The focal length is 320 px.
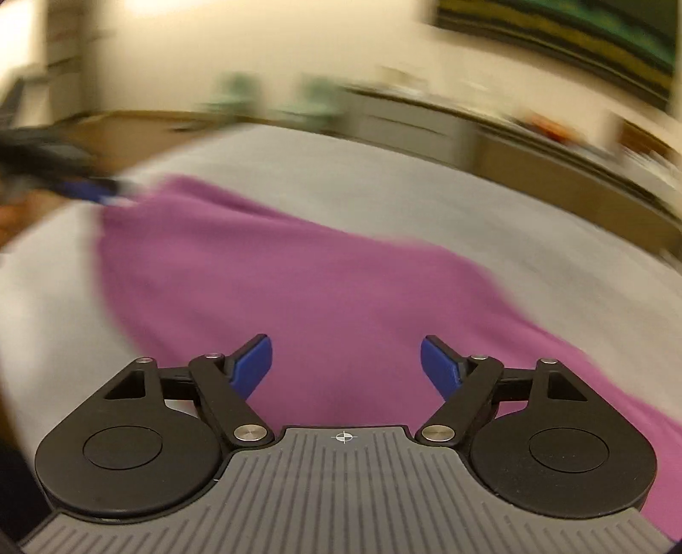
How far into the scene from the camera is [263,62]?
1788mm

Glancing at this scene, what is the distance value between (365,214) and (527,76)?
1.53m

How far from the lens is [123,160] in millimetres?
1763

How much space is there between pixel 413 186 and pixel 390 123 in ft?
3.70

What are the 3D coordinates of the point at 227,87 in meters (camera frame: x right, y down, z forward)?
(-0.879, -1.371, 1.953)

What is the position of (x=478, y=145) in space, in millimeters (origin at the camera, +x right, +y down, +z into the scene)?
(558, -542, 1203)

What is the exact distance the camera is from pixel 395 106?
1.31 m

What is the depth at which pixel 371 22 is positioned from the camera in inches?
53.96

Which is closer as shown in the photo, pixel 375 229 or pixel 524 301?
pixel 524 301

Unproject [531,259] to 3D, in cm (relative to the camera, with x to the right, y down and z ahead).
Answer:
(20.1, -1.5, 30.9)

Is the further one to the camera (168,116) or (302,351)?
(168,116)

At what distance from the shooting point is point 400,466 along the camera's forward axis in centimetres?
5.1

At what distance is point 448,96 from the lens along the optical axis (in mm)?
1455

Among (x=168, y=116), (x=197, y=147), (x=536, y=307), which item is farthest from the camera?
(x=168, y=116)

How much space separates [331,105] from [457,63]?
75.7 centimetres

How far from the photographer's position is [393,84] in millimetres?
1489

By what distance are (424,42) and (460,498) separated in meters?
1.84

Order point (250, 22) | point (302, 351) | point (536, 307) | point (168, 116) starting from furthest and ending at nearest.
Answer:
point (168, 116)
point (250, 22)
point (536, 307)
point (302, 351)

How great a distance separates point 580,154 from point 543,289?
3.890 ft

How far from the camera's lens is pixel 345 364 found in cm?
18.9

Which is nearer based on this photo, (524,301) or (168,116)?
(524,301)

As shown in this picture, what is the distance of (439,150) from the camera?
133.0cm

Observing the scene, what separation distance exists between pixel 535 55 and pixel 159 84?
3.04 m
